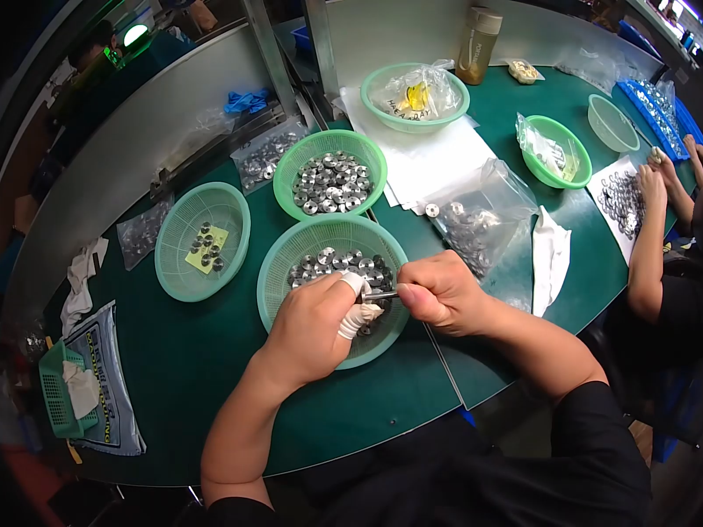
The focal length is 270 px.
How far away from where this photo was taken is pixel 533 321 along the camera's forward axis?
26.4 cm

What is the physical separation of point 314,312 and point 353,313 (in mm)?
35

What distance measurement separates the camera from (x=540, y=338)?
9.66 inches

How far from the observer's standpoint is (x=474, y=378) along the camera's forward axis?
1.052 feet

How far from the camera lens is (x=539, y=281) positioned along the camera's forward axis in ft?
1.128

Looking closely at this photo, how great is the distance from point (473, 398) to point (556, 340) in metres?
0.141

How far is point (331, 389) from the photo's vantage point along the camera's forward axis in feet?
1.115

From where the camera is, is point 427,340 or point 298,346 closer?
point 298,346

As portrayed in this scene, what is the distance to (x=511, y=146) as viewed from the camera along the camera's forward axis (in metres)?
0.402

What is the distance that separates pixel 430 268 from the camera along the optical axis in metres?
0.232

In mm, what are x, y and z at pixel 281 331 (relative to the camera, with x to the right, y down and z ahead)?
(-64, 61, 234)

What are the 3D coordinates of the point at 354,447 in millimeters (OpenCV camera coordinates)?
(0, 257, 313)

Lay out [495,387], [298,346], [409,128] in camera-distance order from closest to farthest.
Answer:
1. [298,346]
2. [495,387]
3. [409,128]

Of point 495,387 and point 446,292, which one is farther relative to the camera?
point 495,387

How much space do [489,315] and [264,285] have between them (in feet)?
0.874

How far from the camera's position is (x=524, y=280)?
0.350 m

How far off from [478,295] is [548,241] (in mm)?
242

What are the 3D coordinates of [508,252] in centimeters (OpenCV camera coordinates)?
(24.1, -1.8, 36.6)

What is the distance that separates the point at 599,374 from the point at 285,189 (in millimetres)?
543

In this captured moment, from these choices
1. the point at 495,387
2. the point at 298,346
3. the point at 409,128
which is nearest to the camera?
the point at 298,346

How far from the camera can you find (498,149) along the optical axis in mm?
411

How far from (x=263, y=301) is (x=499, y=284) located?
1.084ft

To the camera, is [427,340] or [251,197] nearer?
[427,340]
